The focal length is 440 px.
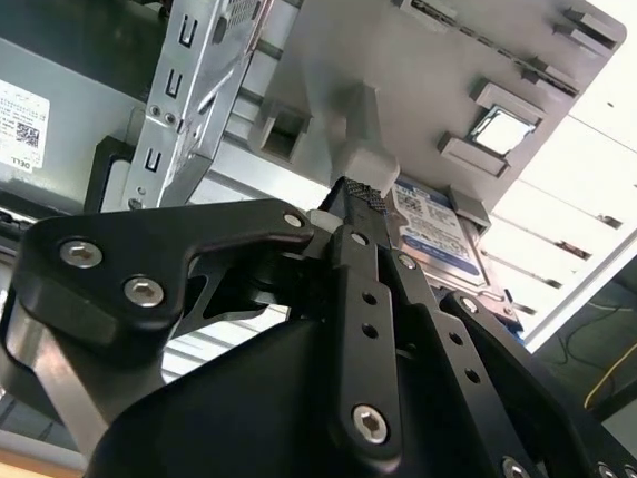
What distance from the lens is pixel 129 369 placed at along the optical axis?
0.07 meters

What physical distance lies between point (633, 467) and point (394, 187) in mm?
268

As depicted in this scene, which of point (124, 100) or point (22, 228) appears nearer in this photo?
point (124, 100)

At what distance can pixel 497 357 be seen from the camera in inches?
4.13

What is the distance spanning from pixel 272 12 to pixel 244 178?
0.14 meters

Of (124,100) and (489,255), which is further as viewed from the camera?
(489,255)

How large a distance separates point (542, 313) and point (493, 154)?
20.3cm

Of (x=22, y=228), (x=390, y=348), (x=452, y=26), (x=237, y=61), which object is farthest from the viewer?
(x=452, y=26)

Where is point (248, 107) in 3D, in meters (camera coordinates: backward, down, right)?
(-0.358, -0.107, -0.057)

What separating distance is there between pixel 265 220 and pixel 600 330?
5.888 ft

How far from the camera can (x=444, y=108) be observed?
34.1 centimetres

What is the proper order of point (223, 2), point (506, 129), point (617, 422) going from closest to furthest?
point (223, 2), point (506, 129), point (617, 422)

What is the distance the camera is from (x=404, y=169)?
37.1cm

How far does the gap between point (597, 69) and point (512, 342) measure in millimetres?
304

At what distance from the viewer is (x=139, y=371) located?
7.1 centimetres

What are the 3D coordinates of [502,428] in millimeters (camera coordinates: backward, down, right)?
(-73, 31, 31)

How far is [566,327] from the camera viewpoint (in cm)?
155.4

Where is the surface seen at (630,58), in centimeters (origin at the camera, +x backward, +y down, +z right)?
(-32.1, -13.5, 23.4)

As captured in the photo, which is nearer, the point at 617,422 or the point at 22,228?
the point at 22,228

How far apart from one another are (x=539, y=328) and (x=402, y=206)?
0.863 feet

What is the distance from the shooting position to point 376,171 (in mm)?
224

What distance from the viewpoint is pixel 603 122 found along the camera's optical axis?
1.144 ft

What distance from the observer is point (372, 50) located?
32.3cm
